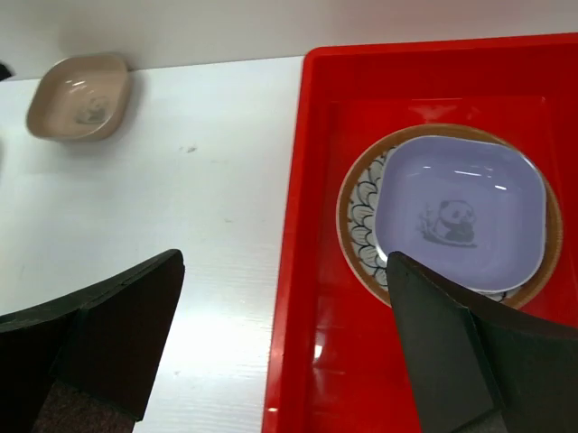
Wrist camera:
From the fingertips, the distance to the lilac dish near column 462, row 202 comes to 0.274 m.
